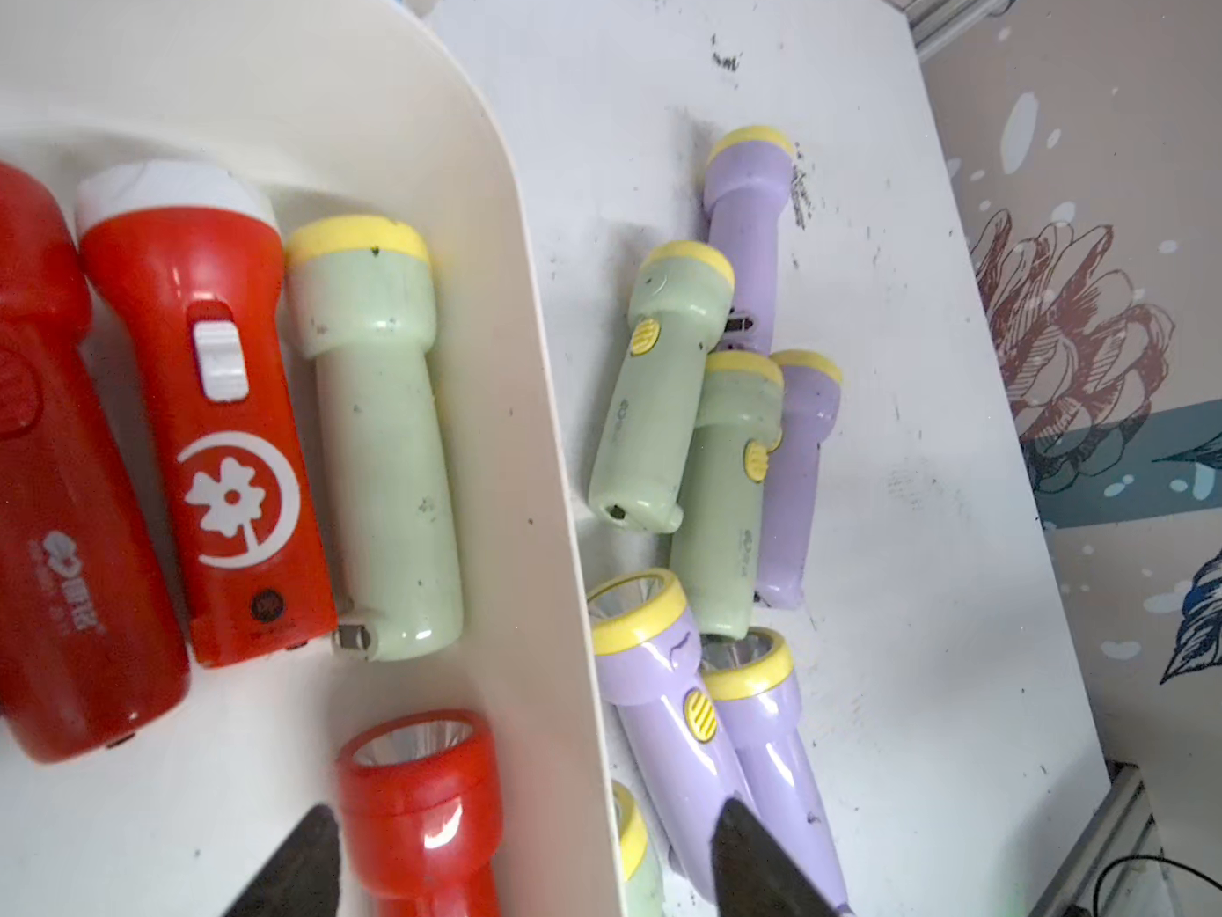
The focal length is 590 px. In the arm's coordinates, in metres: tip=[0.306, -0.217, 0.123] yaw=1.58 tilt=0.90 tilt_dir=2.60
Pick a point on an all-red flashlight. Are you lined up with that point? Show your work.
All-red flashlight: at (418, 770)
Going straight down, the gripper lands at: (362, 759)
Offset right in the image ≈ 0.011 m
Offset up in the image ≈ -0.002 m
Image right, in the arm's axes = (cos(yaw), sin(yaw)) = (cos(1.58), sin(1.58)) = (-0.009, 1.000)
Image up, in the arm's axes = (-sin(yaw), cos(yaw)) = (-1.000, -0.009)
Move = offset right × image right + offset up × image up = 0.011 × (-0.009, 1.000) + (-0.002) × (-1.000, -0.009) = (0.002, 0.011) m
New position = tip + move = (0.306, -0.217) + (0.002, 0.011) = (0.308, -0.206) m
Distance to move = √(0.002² + 0.011²) = 0.011 m
Lined up (within 0.02 m)? 0.011 < 0.02, so yes
